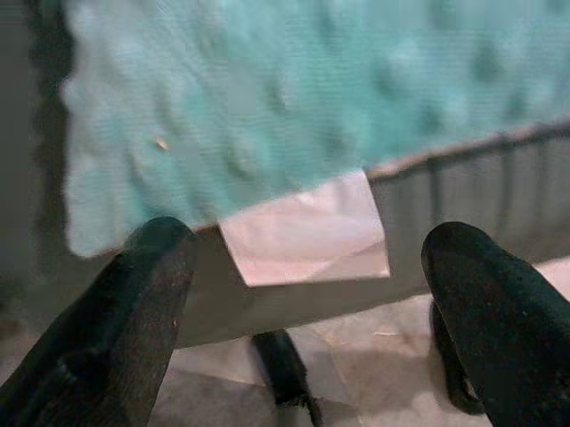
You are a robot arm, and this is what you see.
In this photo, of the spot at pixel (304, 379) and the spot at pixel (504, 315), the more distant one is the spot at pixel (304, 379).
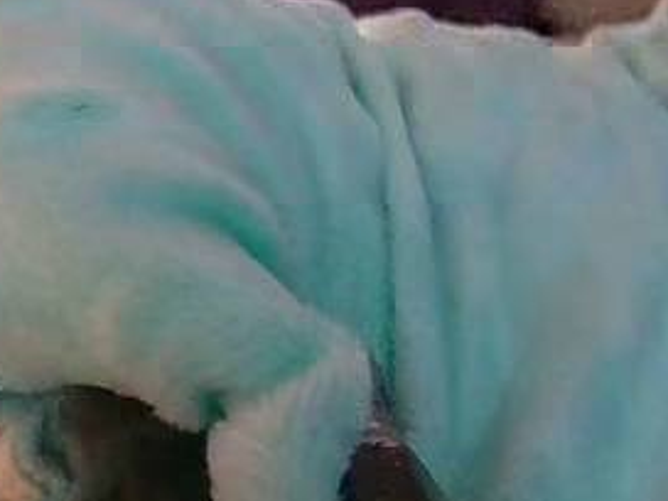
In this photo, of the spot at pixel (352, 438) and the spot at pixel (381, 151), the more distant one is the spot at pixel (381, 151).
